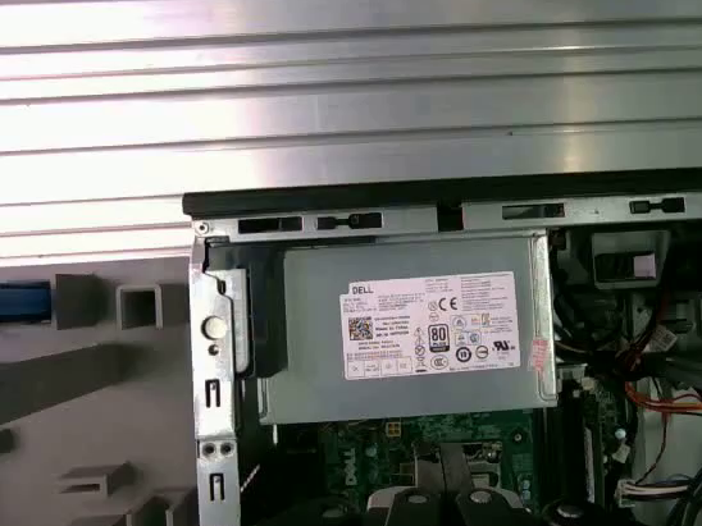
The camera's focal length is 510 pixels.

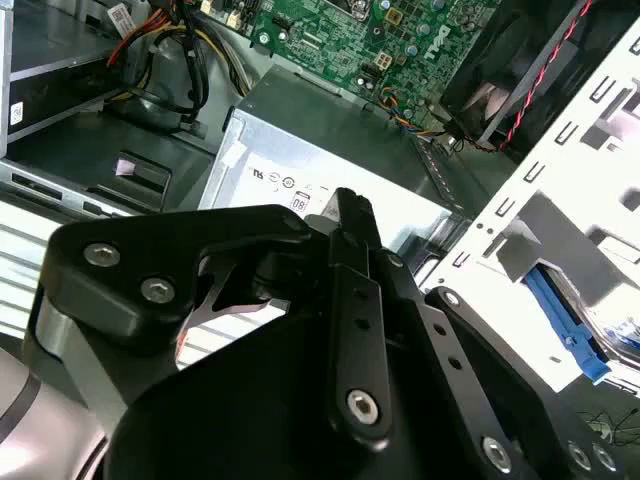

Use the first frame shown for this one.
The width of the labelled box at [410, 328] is 75 mm.
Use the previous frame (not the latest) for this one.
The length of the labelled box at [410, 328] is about 117 mm.
